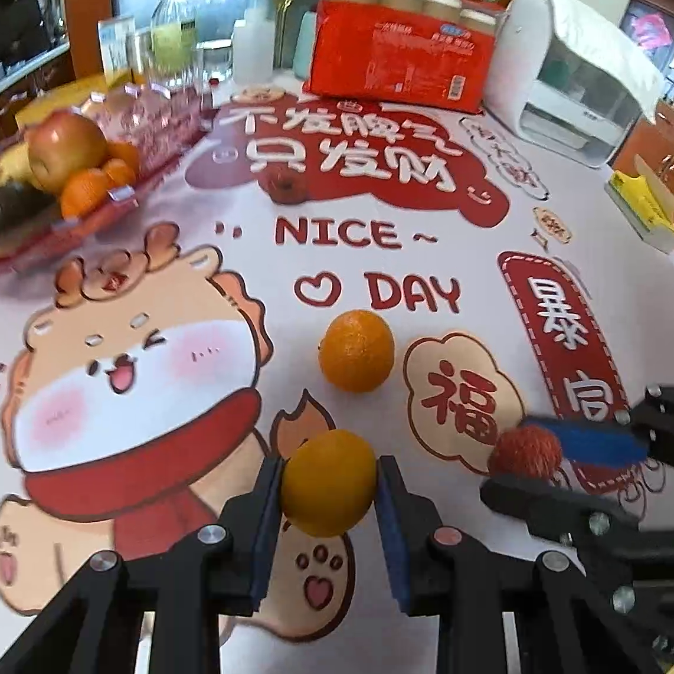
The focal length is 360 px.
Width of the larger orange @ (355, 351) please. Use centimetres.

3.7 centimetres

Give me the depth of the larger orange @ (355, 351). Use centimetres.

16.9 centimetres

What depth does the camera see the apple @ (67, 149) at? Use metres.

0.169 metres

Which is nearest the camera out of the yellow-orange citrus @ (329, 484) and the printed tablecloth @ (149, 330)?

the yellow-orange citrus

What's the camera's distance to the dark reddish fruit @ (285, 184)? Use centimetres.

24.4 centimetres

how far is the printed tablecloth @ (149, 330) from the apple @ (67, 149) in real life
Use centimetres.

15.5 centimetres

